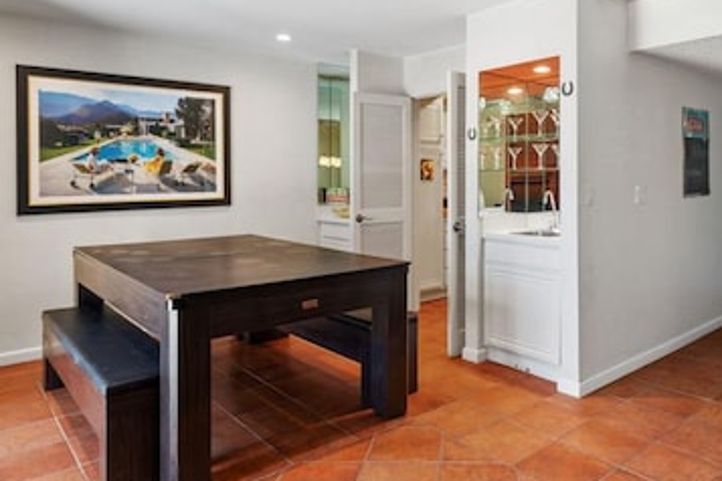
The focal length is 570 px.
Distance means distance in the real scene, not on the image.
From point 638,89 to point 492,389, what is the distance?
2121 mm

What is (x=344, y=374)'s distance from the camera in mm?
3820

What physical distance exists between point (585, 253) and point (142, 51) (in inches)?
145

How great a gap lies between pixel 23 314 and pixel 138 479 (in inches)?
95.0

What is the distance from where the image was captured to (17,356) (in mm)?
4534

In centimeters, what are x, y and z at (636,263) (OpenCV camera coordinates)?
(180, 16, 353)

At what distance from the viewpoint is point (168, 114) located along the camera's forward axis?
4.87 meters

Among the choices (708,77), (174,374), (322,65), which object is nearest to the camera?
(174,374)

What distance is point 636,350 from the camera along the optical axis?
3.61 m

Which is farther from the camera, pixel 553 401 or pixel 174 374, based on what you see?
pixel 553 401

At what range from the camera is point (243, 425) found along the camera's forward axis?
3.20 m

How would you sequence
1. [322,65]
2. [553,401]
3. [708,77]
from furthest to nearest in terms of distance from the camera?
[322,65] → [708,77] → [553,401]

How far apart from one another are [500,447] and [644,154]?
2.11 metres

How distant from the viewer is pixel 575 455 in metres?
2.60

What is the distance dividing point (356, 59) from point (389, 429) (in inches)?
126

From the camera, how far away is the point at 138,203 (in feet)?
15.8

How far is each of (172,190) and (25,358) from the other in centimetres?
148

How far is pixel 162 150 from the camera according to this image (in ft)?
16.0

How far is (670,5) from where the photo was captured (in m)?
3.04

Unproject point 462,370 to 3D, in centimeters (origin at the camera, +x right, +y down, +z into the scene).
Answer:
(68, 84, 380)

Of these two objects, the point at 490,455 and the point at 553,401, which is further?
the point at 553,401

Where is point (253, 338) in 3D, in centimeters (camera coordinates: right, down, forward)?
(-75, 71, 463)

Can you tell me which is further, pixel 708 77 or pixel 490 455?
pixel 708 77
